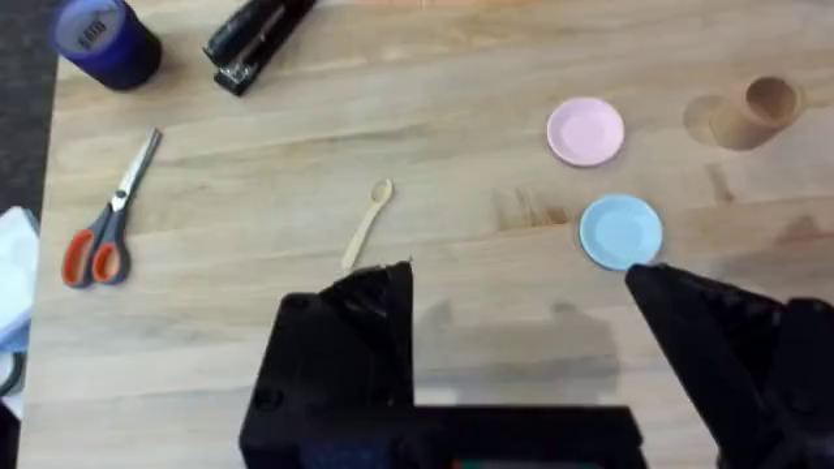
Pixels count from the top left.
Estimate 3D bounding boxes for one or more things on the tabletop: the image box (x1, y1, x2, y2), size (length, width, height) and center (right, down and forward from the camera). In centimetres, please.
1. wooden cup: [709, 76, 805, 150]; [6.4, 5.3, 5.7]; [33.2, -11.6, 47.4] cm

